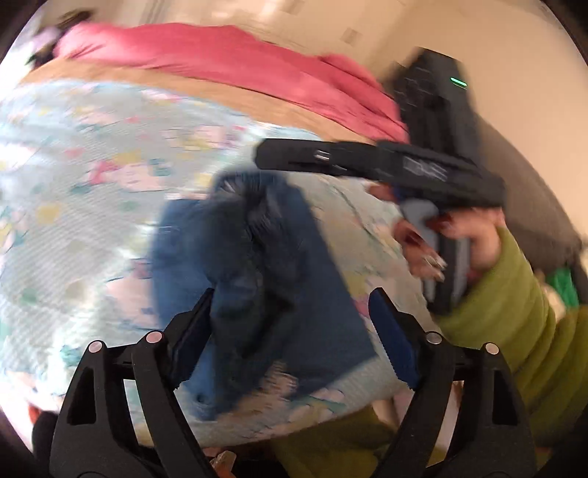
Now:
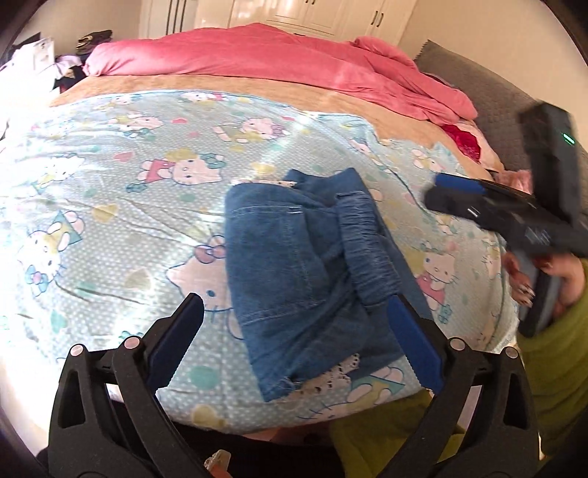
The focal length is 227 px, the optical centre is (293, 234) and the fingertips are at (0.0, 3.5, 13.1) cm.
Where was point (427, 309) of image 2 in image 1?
[364, 331]
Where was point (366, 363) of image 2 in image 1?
[303, 386]
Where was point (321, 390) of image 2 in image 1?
[259, 411]
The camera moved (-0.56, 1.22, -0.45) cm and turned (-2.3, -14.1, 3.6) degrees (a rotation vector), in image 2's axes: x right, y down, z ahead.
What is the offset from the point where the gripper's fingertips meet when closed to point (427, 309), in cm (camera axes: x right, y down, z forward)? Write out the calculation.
Same point in image 1: (364, 331)
Lens distortion: too large to triangulate
Depth: about 20.6 cm
Right of the camera: about 14.6 cm
Down from the camera: about 8.2 cm
From the fingertips = (right, down, depth) - fingertips = (14.6, 8.2, 20.6) - (0.0, 3.5, 13.1) = (14.6, 4.7, 7.5) cm
Is that point where the fingertips would close? no
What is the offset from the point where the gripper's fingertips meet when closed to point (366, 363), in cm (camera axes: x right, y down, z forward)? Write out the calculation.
Same point in image 1: (303, 386)
Lens distortion: too large to triangulate
Depth: about 16.9 cm
Right of the camera: about 6.4 cm
Down from the camera: about 11.4 cm
From the fingertips = (right, down, depth) - fingertips = (6.4, 11.4, 16.9) - (0.0, 3.5, 13.1) = (6.4, 7.9, 3.8) cm
Is that point where the fingertips would close? no
